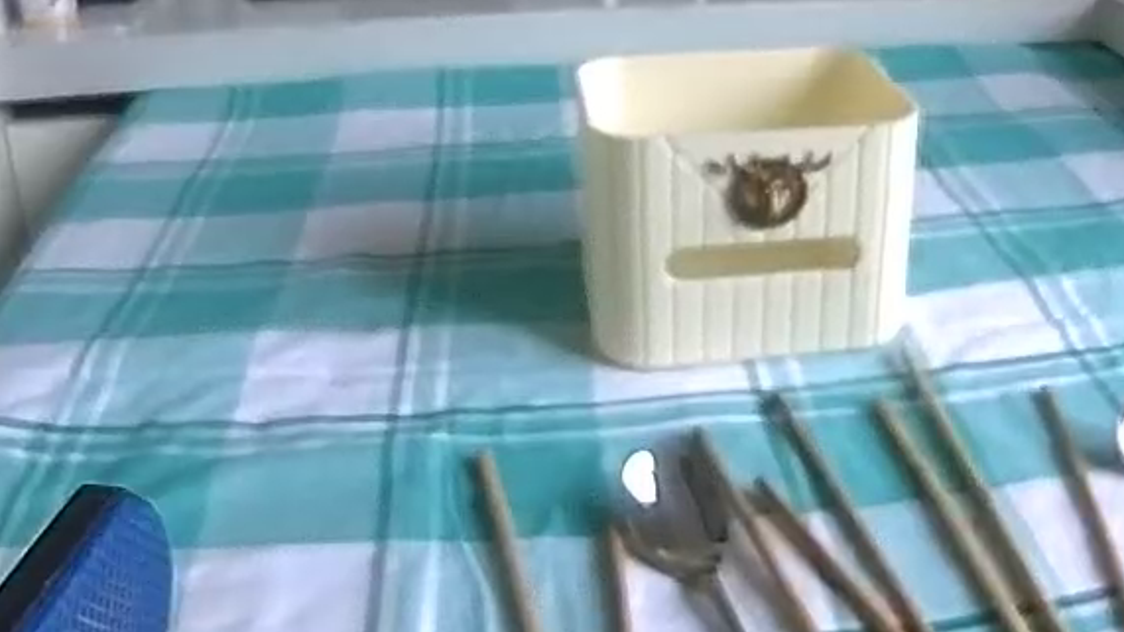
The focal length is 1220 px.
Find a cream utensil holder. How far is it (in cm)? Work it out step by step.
Position in the image: (745, 186)
Endpoints: (583, 215), (912, 198)
Size in pixels = √((912 - 583)² + (215 - 198)²) = 329 px
Physical size ≈ 16.0 cm
Depth = focal length × physical size / size in pixels = 1220 × 16.0 / 329 = 59.3 cm
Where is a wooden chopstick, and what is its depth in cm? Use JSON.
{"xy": [1052, 416], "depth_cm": 55.1}
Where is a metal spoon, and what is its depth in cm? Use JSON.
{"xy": [680, 514], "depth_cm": 47.3}
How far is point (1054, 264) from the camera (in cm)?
69.9
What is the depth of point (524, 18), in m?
1.01
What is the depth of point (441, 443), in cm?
53.9
